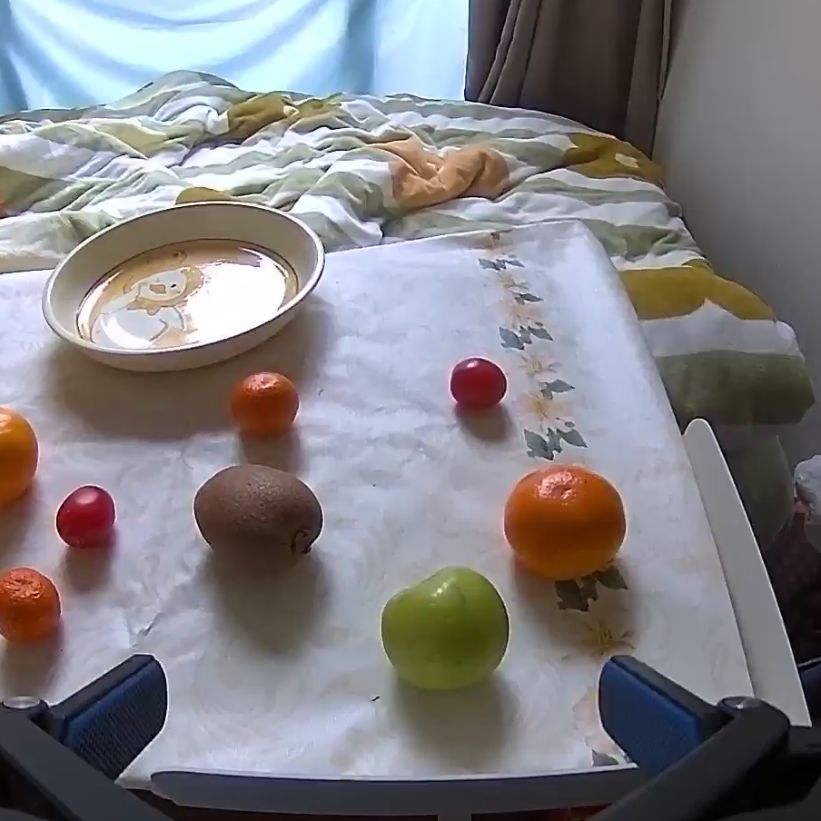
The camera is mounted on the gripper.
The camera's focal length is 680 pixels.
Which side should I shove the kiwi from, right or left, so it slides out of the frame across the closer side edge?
right
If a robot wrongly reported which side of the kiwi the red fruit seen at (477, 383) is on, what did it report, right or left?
left
